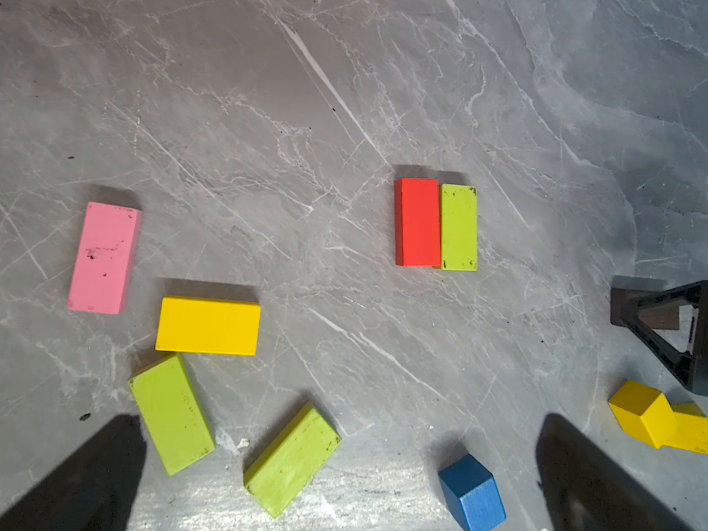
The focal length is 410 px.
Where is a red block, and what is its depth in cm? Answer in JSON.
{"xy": [417, 193], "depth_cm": 30.0}
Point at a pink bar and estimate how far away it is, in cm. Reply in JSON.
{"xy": [105, 256], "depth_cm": 24.5}
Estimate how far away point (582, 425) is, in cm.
33.9
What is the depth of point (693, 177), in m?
0.394
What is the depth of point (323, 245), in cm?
29.5
